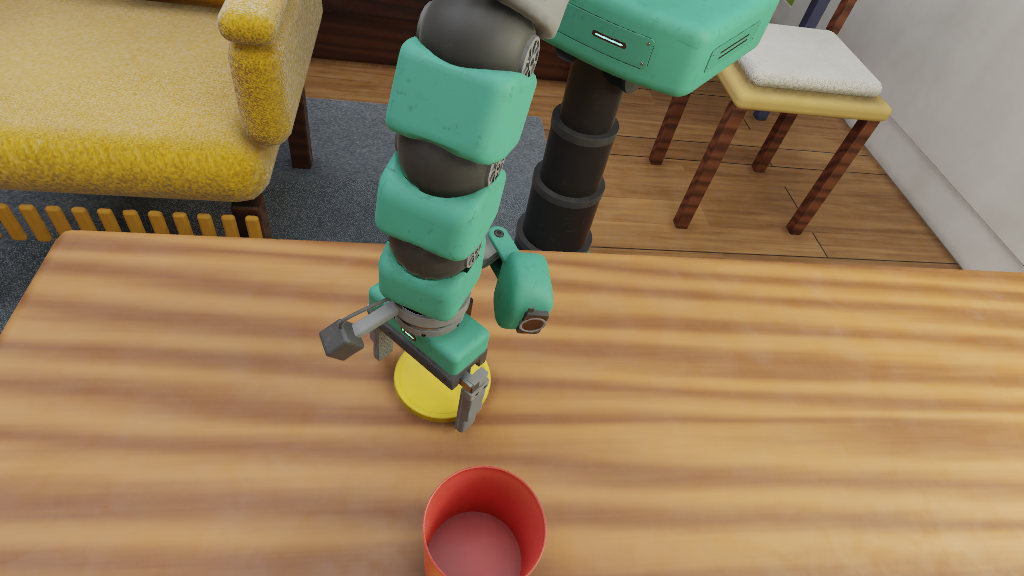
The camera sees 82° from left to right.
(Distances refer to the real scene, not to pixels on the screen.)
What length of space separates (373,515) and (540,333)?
0.916 feet

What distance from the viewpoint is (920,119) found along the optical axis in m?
2.336

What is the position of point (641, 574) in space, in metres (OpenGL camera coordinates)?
(0.119, -0.263, -0.544)

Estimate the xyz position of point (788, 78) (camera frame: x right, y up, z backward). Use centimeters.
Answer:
(78.6, 59.6, -168.6)

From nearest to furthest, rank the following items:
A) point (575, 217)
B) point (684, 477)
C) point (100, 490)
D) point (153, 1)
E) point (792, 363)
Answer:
1. point (100, 490)
2. point (684, 477)
3. point (792, 363)
4. point (575, 217)
5. point (153, 1)

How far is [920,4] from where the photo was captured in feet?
7.722

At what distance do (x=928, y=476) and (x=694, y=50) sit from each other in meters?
0.569

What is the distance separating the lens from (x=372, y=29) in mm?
2350

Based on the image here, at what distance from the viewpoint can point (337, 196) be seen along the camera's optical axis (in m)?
1.882

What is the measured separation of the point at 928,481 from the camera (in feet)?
2.154

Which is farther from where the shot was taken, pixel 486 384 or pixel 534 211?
pixel 534 211

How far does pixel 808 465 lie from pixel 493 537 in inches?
14.08

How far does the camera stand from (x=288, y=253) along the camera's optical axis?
734mm

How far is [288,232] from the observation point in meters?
1.748

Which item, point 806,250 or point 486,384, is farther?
point 806,250

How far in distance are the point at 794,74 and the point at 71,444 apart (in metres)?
1.829

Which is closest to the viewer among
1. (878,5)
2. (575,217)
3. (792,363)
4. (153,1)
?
(792,363)

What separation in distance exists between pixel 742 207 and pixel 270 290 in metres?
1.922

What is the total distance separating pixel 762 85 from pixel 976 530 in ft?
4.506

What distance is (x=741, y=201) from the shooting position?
7.327ft

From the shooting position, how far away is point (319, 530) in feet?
1.727

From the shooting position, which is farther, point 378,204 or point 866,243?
point 866,243

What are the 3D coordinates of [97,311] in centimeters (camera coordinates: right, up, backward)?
(-44.7, -2.5, -63.9)
